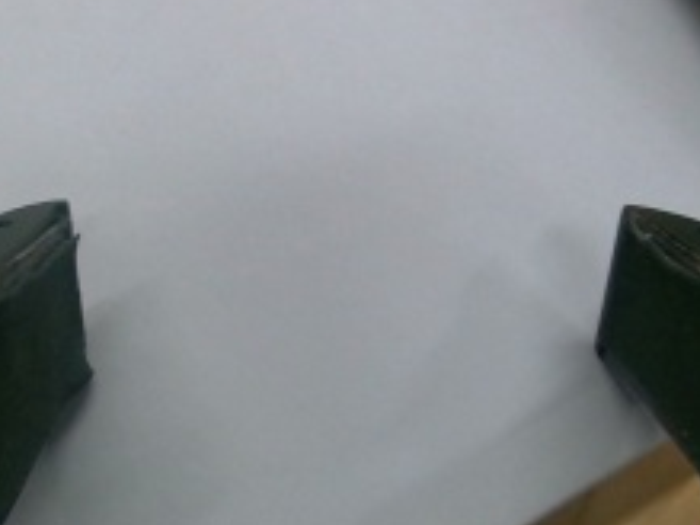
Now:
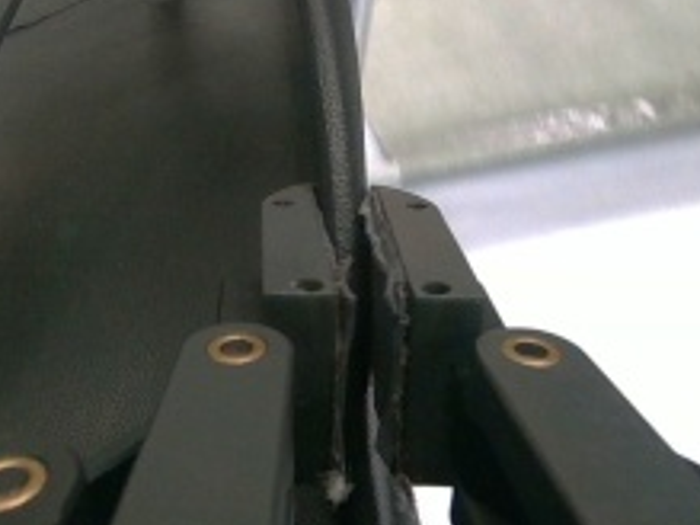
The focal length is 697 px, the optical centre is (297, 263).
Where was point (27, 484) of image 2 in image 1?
on the gripper
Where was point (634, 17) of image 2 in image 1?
out of view
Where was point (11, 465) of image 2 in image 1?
on the gripper
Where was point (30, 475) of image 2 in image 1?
on the gripper
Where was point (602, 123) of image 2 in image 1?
out of view
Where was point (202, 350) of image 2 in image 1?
on the gripper
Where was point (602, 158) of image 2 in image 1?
out of view
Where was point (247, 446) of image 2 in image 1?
on the gripper
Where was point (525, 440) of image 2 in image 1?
on the gripper
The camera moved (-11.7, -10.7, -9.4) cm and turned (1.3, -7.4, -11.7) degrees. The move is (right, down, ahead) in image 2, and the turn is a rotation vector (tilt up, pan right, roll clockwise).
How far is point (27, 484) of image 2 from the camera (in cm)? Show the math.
Match in image 1: it moves with the camera, so can't triangulate
Estimated depth ≈ 6.2 cm
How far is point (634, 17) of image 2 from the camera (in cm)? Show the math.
Match in image 1: out of view, so can't triangulate
Estimated depth ≈ 37.9 cm
